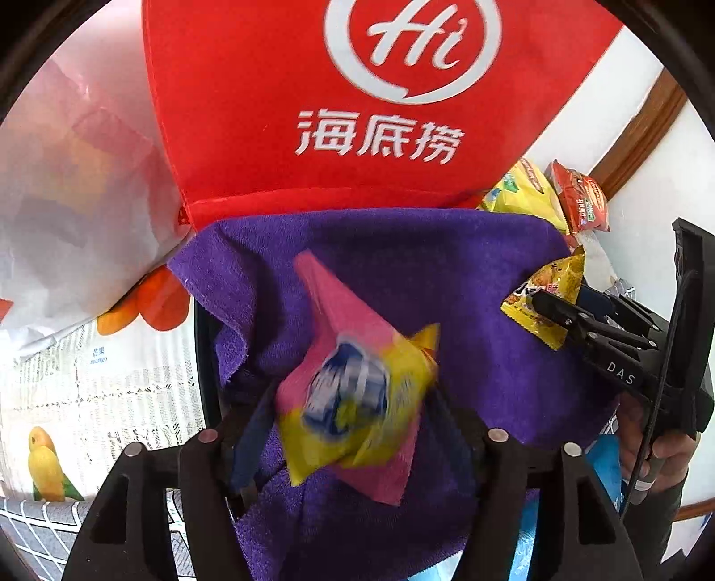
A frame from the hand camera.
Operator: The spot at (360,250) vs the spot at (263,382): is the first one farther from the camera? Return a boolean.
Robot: true
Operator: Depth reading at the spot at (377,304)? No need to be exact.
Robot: Looks like 179 millimetres.
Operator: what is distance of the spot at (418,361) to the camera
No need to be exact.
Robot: The spot at (418,361) sits about 98 millimetres away.
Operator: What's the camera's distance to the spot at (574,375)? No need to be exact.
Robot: 188 millimetres.
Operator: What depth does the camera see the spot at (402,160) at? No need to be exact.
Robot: The spot at (402,160) sits about 142 millimetres away.
